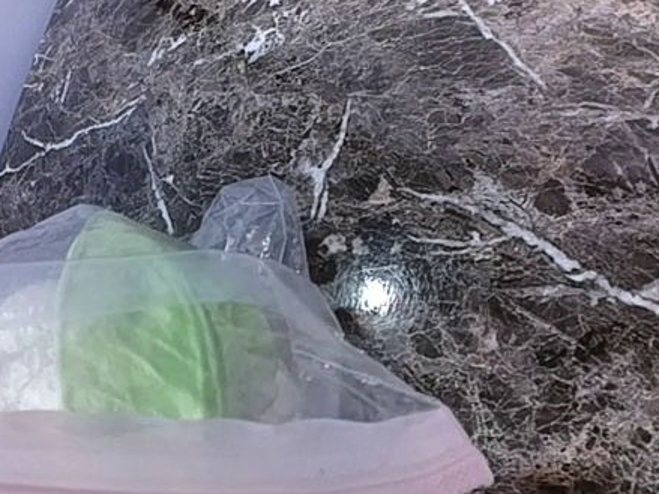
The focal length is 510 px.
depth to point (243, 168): 308 millimeters
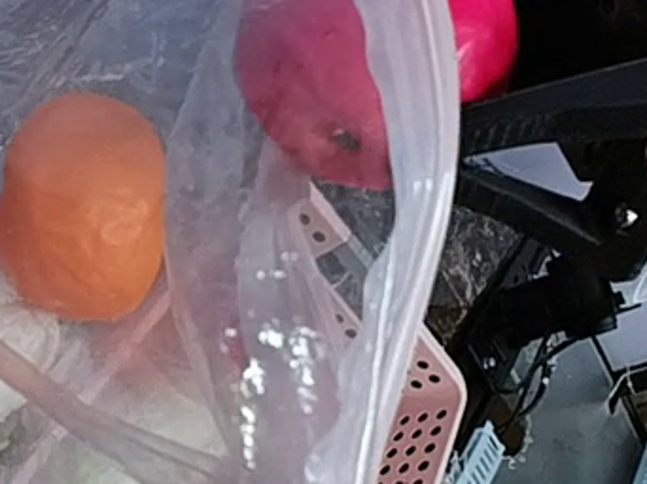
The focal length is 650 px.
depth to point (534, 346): 691 millimeters
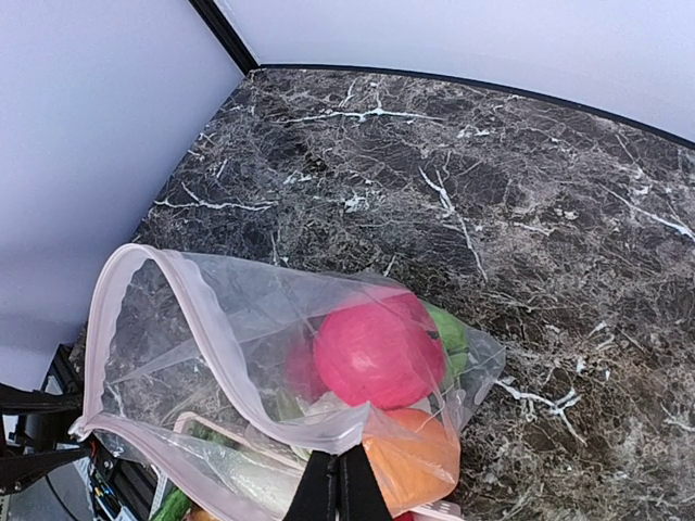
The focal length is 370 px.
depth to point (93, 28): 456 millimeters
